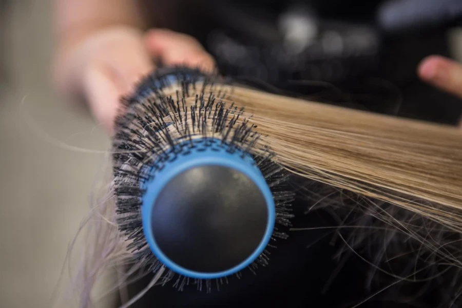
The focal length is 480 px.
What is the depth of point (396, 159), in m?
0.21
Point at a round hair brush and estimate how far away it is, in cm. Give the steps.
Position in the image: (195, 179)
Edges: (155, 73), (230, 273)
Span in pixels = sqrt((230 - 155)**2 + (273 - 73)**2) = 214 px
Physical span ~ 7.9 cm
Depth = focal length * physical span / span in pixels = 480 * 7.9 / 214 = 17.7 cm
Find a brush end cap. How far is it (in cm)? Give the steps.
Position in the image: (210, 218)
Edges: (152, 232), (267, 206)
Span in pixels = sqrt((267 - 152)**2 + (232 - 206)**2) = 118 px
Physical span ~ 4.2 cm
Depth = focal length * physical span / span in pixels = 480 * 4.2 / 118 = 17.1 cm
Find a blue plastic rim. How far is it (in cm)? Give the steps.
Position in the image: (201, 160)
Edges: (149, 247), (252, 159)
Span in pixels = sqrt((252 - 149)**2 + (247 - 159)**2) = 135 px
Physical span ~ 4.8 cm
Depth = focal length * physical span / span in pixels = 480 * 4.8 / 135 = 17.1 cm
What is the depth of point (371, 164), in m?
0.21
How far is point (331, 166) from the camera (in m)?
0.20
